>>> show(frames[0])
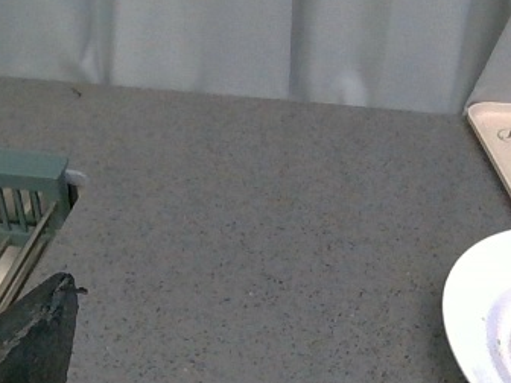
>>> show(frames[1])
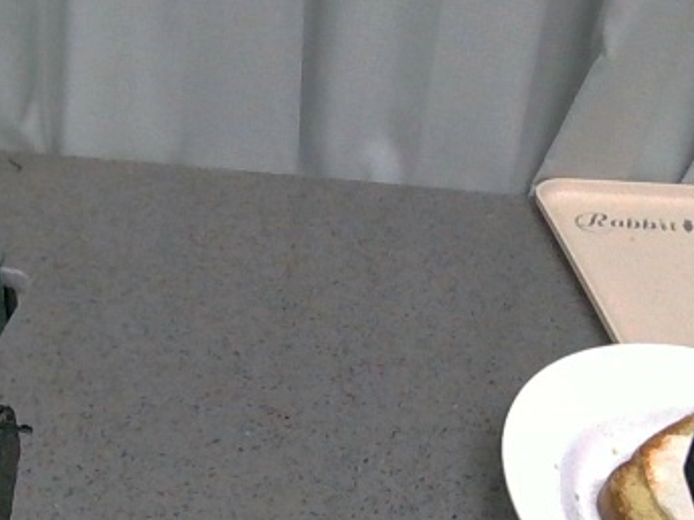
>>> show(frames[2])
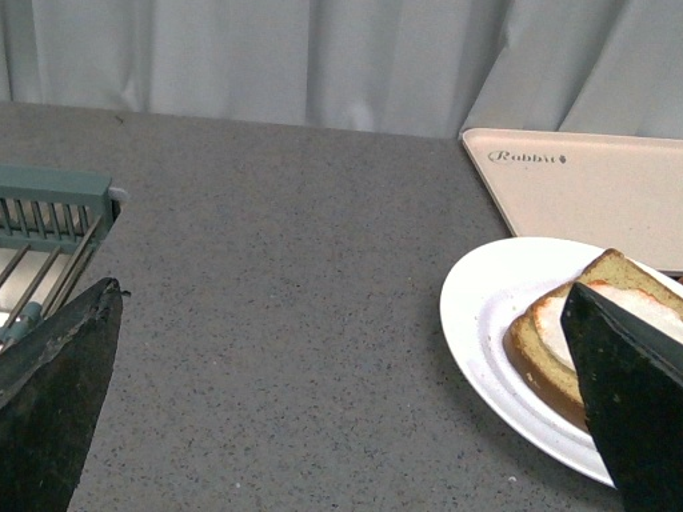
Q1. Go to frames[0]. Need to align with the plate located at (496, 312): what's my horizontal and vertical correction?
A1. Right: 0.147 m / down: 0.216 m.

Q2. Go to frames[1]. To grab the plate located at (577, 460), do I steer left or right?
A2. Right.

